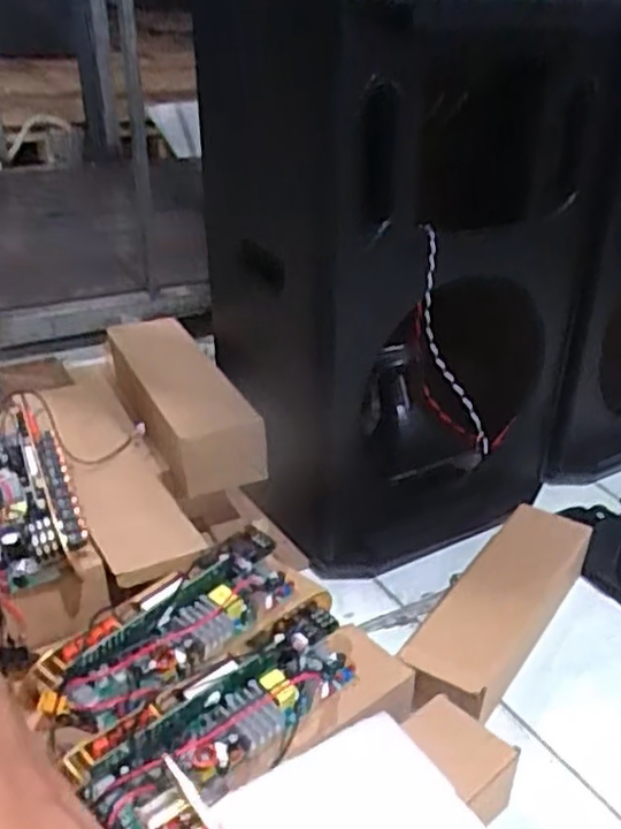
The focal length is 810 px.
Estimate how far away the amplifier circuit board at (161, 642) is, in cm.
73.4
